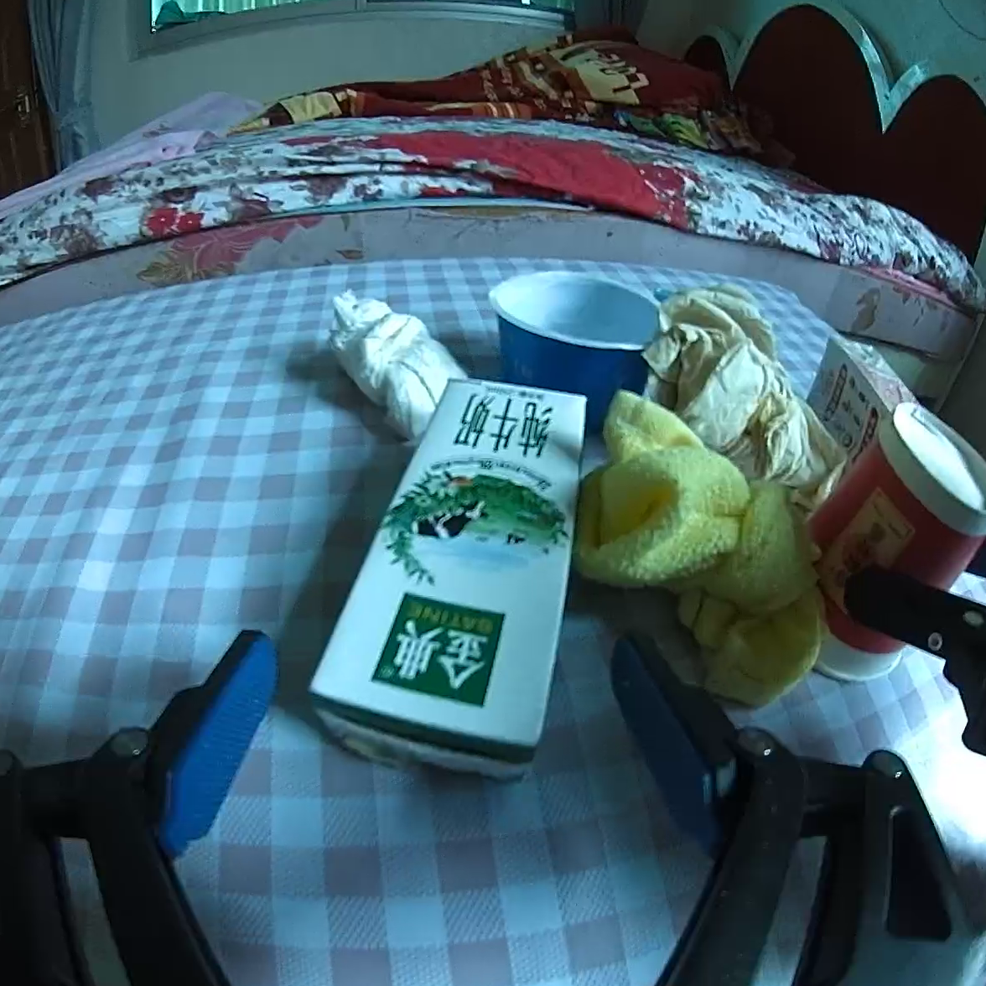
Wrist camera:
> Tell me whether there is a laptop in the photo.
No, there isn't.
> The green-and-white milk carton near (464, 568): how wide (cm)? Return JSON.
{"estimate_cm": 5.2}
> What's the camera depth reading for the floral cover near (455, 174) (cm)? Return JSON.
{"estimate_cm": 40.0}
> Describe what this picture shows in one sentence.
A gripper with blue pads reaches toward a milk carton on a checked cloth, with crumpled cloths, a blue bowl and a red container nearby and a bed behind.
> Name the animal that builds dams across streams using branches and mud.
The beaver
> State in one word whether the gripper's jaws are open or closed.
Open
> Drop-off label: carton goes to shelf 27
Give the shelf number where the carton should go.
The carton should go to shelf 27.
